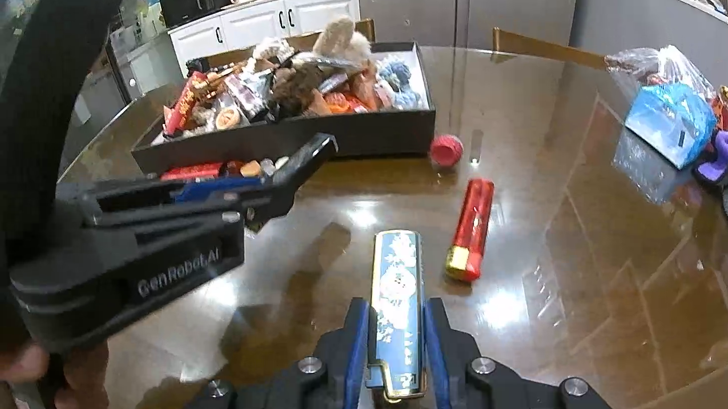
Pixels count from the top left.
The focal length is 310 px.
The physical width of the small red ridged cap comes out to 26 mm.
The range from the camera to the small red ridged cap is 226 mm.
